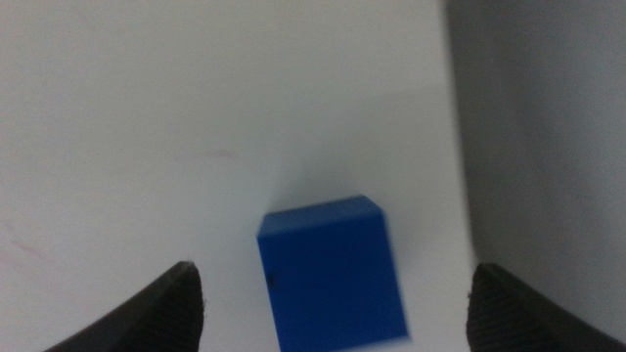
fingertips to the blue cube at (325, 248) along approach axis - 4.2 cm
